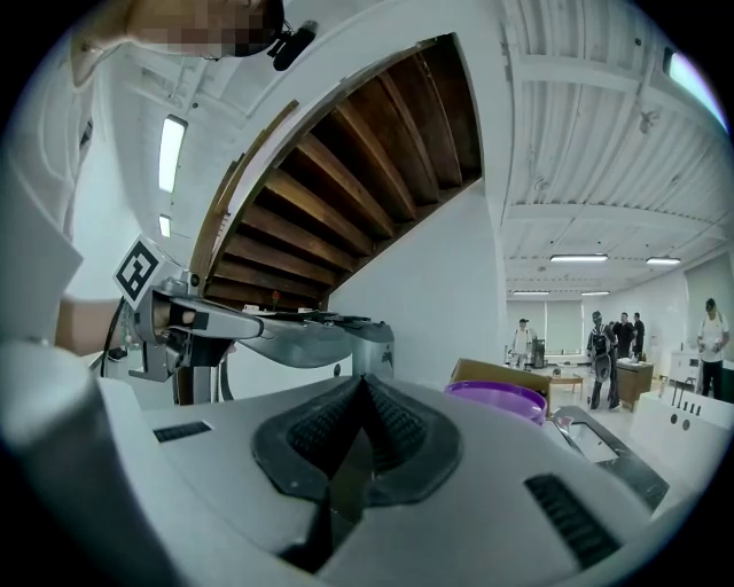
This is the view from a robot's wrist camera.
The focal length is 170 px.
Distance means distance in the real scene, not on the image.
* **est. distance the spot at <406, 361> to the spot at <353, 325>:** 2 feet.
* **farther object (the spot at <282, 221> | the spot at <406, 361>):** The spot at <406, 361>.
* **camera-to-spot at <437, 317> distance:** 5 feet.
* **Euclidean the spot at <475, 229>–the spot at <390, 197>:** 3 feet.
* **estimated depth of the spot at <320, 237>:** 5 feet.
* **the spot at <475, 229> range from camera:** 4 feet.
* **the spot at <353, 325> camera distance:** 4 feet.
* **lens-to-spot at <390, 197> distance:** 4 feet.
